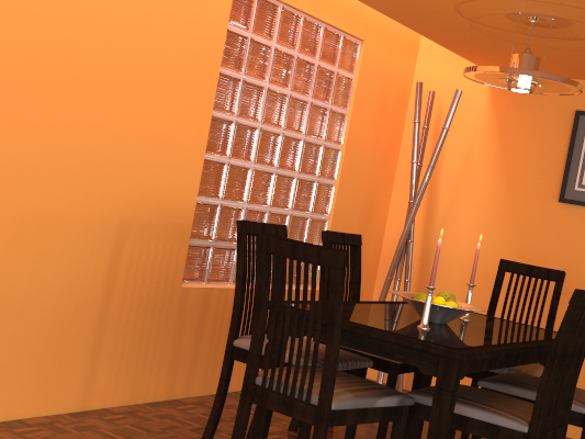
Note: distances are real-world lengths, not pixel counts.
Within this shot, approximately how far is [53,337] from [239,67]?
53.9 inches

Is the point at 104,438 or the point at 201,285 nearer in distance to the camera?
the point at 104,438

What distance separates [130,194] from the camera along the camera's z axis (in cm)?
356

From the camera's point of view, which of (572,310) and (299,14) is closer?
(572,310)

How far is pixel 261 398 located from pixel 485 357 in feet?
2.13

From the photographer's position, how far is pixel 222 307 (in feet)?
13.6

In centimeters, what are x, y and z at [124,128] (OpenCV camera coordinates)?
(-60, -32, 348)

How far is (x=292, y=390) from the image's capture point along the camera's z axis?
2.64m

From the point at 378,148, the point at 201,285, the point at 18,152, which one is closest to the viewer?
the point at 18,152

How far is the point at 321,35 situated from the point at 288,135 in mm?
498

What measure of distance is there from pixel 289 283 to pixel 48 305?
1.07 metres

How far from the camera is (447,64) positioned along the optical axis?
518cm

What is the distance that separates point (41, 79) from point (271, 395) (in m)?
1.28

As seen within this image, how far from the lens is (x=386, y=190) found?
5239 millimetres

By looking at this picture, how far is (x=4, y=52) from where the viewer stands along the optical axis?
298cm

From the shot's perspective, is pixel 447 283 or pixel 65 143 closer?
pixel 65 143

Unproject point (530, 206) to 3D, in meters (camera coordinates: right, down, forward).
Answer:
(1.19, -0.06, 4.88)

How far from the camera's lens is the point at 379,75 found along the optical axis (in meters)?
4.96

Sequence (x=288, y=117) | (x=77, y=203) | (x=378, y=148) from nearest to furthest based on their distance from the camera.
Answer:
1. (x=77, y=203)
2. (x=288, y=117)
3. (x=378, y=148)

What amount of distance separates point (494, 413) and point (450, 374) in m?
0.21

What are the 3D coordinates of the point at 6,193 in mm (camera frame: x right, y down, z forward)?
(-911, -82, 3076)

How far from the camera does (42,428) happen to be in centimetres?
323

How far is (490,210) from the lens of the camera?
499 centimetres
